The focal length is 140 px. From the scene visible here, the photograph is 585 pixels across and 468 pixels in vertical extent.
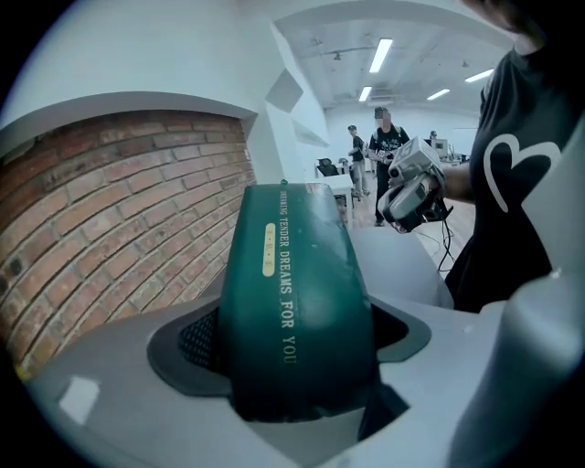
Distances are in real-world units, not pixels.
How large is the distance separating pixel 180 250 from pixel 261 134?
2.330 ft

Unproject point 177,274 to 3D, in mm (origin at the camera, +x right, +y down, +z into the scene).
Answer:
(-395, 143, 375)

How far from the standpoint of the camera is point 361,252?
1.540 ft

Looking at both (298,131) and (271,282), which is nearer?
(271,282)

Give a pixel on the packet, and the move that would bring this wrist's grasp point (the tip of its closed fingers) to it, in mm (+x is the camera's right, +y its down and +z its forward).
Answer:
[298,301], offset (-6, -13, -35)

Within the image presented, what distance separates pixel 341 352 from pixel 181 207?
565 millimetres

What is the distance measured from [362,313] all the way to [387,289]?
34.3 cm

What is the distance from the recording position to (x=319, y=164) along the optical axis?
234.7 centimetres

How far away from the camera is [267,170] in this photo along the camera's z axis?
0.78 meters

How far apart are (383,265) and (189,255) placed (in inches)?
26.20

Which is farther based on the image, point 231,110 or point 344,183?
point 344,183

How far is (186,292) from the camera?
1.295 feet

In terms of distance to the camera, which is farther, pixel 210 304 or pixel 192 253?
pixel 192 253

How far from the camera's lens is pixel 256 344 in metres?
0.06

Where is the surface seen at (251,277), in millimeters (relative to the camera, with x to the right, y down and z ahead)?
(-27, 28, 82)

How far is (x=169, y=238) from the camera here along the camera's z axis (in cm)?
36.0

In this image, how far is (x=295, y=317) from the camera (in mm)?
70

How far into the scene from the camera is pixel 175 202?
1.255 ft
